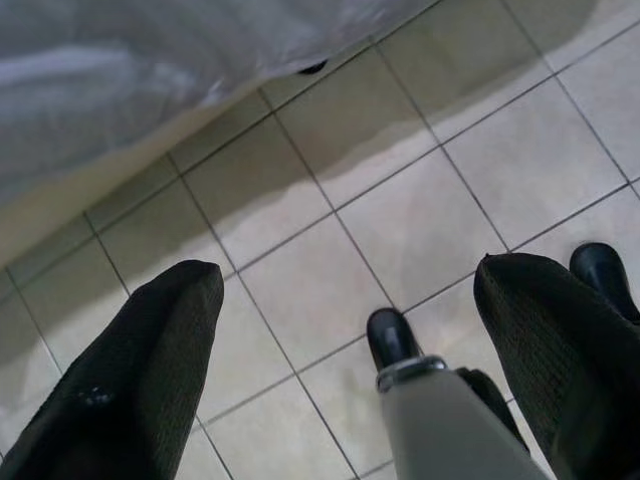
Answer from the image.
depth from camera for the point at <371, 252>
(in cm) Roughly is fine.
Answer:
64cm.
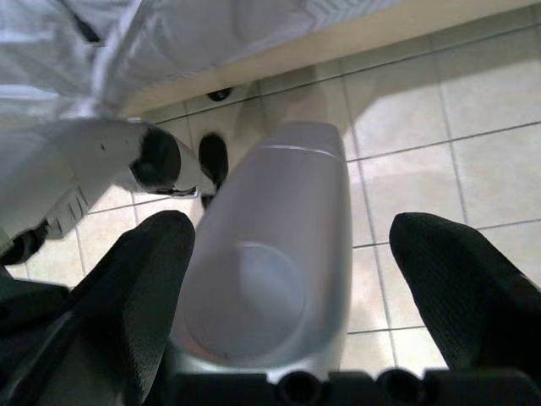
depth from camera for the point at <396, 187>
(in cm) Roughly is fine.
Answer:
68cm.
